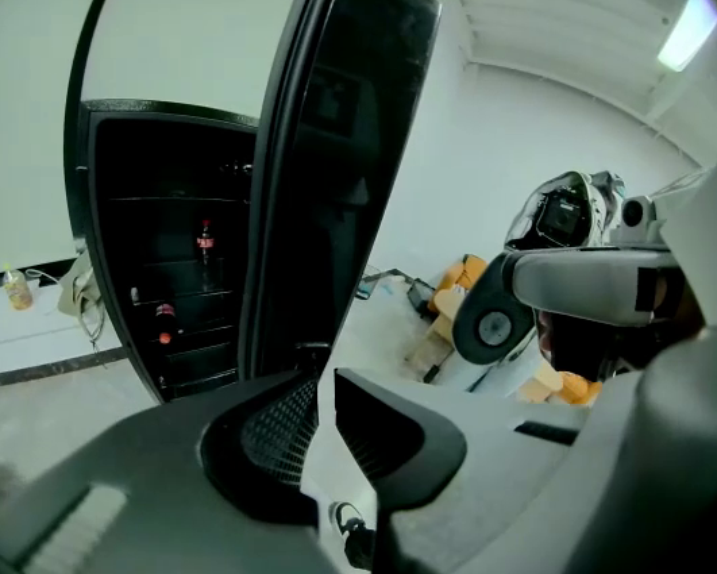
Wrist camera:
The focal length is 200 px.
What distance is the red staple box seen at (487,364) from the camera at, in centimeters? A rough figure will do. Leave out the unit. Not in the image.
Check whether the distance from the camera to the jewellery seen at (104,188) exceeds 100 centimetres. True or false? Not in frame.
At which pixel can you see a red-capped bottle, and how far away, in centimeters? (204,250), 54 centimetres
